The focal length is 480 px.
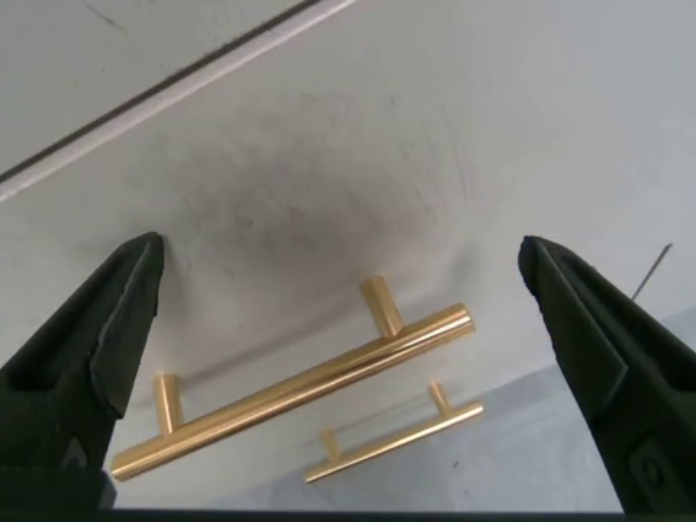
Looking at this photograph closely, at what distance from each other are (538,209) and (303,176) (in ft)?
0.350

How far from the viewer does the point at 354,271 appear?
17.5cm

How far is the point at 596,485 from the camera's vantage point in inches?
20.18

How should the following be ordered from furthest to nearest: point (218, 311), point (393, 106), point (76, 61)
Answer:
point (218, 311) > point (393, 106) > point (76, 61)

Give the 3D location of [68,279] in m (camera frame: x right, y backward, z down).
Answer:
(-0.080, -0.128, 0.005)

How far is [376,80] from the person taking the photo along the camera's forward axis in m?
0.113

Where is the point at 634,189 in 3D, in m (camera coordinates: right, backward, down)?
(0.120, -0.208, -0.030)

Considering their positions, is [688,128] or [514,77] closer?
[514,77]

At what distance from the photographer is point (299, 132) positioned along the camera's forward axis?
116 mm

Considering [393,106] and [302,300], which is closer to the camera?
[393,106]

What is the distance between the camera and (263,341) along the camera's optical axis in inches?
7.60

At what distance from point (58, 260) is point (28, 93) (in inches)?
1.92

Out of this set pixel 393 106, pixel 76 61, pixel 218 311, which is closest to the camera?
pixel 76 61

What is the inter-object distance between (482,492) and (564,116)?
1.650 ft

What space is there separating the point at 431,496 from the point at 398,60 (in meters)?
0.554

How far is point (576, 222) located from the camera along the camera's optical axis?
0.693 ft

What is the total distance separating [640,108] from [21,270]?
196 millimetres

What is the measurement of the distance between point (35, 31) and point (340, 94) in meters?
0.063

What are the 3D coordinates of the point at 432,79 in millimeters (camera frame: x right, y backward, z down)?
(21, -119, -45)

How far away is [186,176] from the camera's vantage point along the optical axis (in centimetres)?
11.5

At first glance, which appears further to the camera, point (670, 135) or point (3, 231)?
point (670, 135)

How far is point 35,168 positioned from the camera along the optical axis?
10.4cm

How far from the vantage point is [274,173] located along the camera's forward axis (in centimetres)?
12.3
